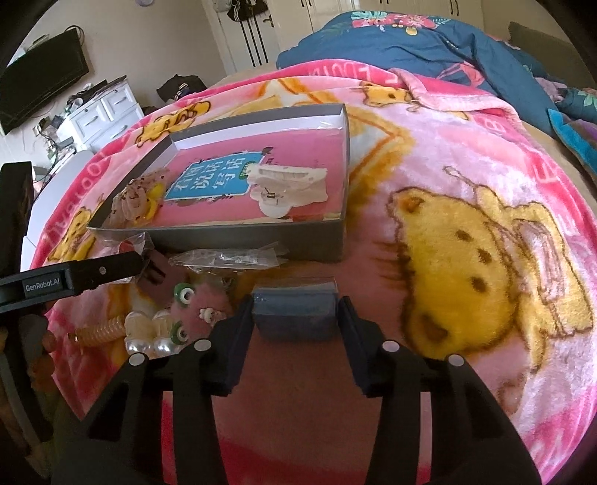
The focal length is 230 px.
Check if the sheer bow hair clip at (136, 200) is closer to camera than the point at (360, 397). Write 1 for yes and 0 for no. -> 0
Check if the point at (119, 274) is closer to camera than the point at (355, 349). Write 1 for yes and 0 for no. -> 0
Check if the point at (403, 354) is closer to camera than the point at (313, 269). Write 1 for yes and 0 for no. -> 1
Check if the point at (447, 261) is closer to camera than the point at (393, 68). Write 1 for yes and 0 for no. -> 1
